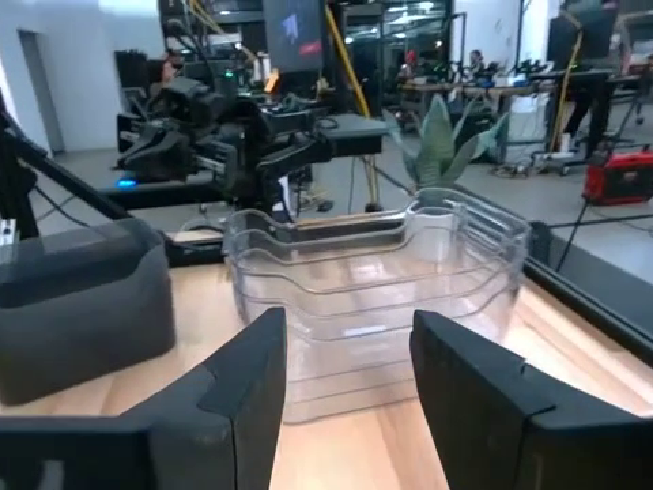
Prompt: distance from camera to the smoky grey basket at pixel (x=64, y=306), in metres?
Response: 0.407 meters

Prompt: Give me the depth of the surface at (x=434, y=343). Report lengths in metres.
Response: 0.087 meters

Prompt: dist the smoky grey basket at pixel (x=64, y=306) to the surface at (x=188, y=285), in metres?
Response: 0.246 meters

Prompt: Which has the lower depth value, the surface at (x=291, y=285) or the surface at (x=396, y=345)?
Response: the surface at (x=396, y=345)

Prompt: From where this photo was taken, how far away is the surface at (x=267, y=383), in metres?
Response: 0.078 meters

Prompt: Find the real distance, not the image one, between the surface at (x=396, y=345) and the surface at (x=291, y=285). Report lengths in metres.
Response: 0.216 meters

